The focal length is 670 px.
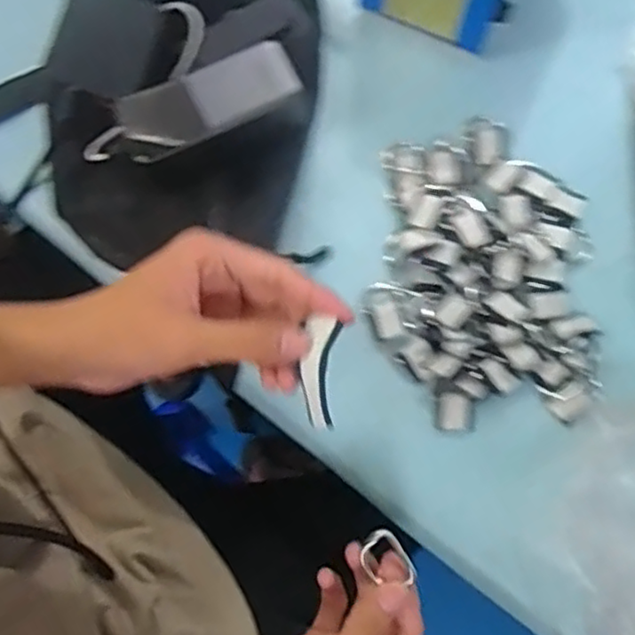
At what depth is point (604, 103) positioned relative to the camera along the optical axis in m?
0.551

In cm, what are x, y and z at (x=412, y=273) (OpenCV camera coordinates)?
(7.3, -3.4, 51.6)

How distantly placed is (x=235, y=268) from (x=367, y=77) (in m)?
0.282

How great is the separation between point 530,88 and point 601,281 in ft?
0.568

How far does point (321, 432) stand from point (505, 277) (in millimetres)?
179

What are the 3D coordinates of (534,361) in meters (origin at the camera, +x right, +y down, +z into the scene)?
(0.156, 0.032, 0.477)

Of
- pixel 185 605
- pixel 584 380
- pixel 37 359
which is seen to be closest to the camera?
pixel 37 359

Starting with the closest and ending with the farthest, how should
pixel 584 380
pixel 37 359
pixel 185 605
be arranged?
pixel 37 359 → pixel 584 380 → pixel 185 605

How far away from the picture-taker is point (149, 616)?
0.529 metres

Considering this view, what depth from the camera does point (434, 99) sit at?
22.33 inches

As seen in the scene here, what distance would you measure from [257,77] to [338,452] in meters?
0.276

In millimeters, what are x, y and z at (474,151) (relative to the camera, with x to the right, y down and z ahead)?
(125, -132, 541)

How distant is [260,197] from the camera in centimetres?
53.2

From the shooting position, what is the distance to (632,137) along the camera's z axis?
1.743 feet

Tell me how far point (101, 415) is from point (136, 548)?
0.446 meters

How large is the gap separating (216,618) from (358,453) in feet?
0.655

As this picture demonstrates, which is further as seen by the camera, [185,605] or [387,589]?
[185,605]

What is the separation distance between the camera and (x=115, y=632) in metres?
0.514

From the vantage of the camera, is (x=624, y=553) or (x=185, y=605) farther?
(x=185, y=605)

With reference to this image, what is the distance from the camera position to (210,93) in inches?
19.83

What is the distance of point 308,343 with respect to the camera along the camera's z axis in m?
0.356

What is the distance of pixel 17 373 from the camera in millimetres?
379

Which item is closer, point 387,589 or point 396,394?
point 387,589
